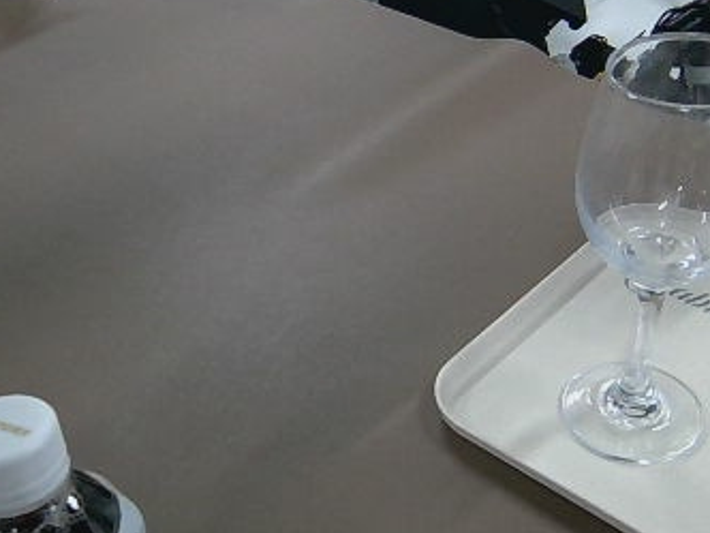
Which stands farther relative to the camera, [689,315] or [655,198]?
[689,315]

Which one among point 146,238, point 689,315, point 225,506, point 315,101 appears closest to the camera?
point 225,506

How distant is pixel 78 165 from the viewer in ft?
2.49

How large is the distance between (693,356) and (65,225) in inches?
16.62

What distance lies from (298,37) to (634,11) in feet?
1.40

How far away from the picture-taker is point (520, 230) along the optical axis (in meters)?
0.66

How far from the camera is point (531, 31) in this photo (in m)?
0.94

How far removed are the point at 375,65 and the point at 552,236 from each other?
273mm

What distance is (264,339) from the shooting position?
59.1 centimetres

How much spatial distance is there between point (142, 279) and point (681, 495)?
347 millimetres

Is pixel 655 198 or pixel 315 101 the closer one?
pixel 655 198

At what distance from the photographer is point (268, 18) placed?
940 mm

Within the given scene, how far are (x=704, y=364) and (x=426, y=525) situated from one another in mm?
184

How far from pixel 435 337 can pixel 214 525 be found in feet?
0.57

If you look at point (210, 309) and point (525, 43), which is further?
point (525, 43)

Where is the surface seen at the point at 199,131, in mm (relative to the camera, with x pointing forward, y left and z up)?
(785, 124, 108)

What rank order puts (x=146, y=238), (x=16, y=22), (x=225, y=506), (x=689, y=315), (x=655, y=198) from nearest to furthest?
(x=655, y=198), (x=225, y=506), (x=689, y=315), (x=146, y=238), (x=16, y=22)

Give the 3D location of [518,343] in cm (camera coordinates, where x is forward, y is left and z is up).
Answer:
(57.5, -9.2, -4.4)

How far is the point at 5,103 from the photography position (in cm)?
84.4

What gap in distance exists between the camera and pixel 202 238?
67.3cm

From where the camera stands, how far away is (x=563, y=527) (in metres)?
0.48

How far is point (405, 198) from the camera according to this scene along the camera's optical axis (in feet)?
2.29

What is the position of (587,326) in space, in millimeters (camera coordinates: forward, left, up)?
(584, -132, -34)
